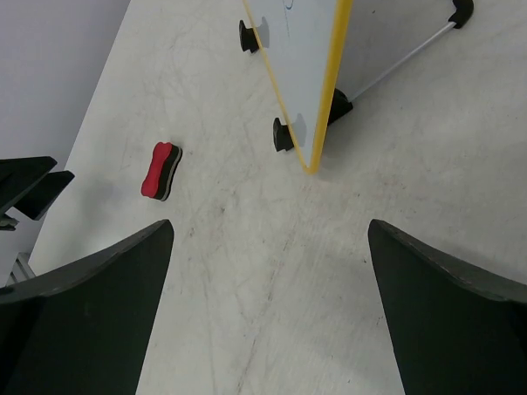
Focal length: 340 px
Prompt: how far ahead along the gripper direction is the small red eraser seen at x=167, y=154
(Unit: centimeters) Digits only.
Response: 21.5

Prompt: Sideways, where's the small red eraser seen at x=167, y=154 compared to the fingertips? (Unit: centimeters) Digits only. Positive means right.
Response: -12.6

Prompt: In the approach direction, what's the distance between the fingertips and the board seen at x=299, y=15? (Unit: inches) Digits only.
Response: 5.1

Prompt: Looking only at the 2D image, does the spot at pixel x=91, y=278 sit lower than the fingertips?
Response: yes

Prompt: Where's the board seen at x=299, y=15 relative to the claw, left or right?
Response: right

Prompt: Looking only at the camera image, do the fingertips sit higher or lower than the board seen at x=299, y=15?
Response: lower

